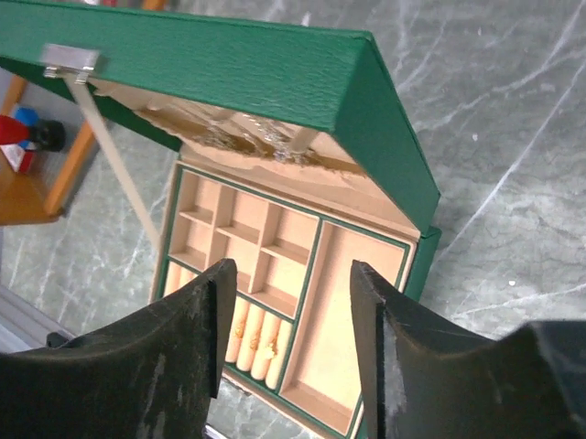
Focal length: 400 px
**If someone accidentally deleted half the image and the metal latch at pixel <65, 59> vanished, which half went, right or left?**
left

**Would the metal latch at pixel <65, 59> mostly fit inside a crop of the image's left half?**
yes

